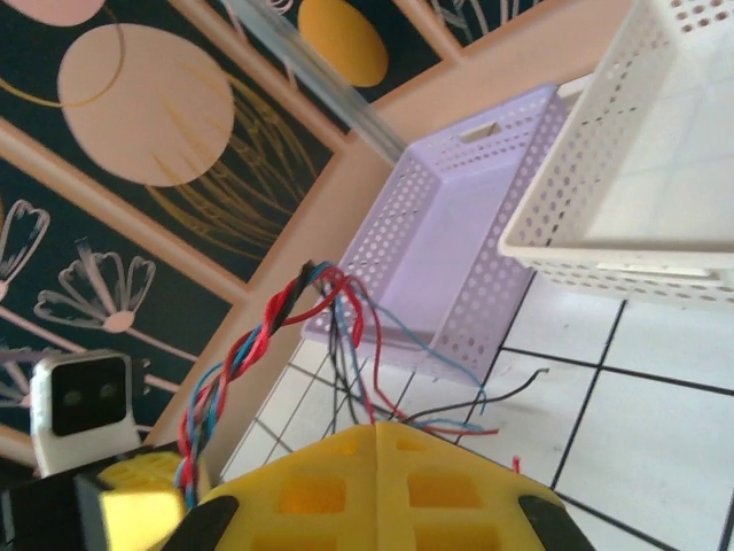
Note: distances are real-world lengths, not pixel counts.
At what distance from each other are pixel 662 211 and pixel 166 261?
0.67 m

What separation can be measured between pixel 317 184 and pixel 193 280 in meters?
0.29

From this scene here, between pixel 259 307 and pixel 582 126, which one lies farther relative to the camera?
pixel 259 307

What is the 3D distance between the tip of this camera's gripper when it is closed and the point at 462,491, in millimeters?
25

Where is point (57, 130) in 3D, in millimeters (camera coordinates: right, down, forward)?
(-446, -216, 647)

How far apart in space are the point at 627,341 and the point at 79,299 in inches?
27.57

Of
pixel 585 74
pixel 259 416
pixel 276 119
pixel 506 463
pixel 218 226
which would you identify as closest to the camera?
pixel 506 463

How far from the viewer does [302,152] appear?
2.777 feet

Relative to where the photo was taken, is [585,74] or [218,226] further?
[218,226]

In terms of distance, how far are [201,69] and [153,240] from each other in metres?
0.30

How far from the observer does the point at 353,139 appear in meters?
0.90

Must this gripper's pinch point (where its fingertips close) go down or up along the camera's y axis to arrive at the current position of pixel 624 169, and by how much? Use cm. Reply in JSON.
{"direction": "up", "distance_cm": 14.3}

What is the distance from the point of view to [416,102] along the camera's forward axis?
80.8cm

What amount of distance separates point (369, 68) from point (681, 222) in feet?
1.95

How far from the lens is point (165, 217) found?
72.4 centimetres

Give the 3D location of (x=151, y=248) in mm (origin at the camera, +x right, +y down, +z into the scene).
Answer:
(-340, -50, 714)

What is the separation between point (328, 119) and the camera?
873 mm

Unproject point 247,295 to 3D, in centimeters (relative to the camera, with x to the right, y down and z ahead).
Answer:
(-20.9, 2.7, 79.3)

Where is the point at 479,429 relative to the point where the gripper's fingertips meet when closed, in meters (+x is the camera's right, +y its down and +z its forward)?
(0.097, 0.096, 0.301)

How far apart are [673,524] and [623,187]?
0.29m

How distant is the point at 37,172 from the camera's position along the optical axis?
0.64m

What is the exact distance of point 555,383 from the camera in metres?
0.37

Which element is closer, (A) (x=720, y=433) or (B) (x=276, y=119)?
(A) (x=720, y=433)

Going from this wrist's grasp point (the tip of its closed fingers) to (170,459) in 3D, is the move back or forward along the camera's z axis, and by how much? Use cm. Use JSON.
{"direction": "forward", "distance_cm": 14.8}

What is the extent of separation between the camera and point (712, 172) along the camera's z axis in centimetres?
36.6

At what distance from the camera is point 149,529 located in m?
0.20

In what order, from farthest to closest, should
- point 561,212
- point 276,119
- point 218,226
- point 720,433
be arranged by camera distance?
point 276,119 → point 218,226 → point 561,212 → point 720,433
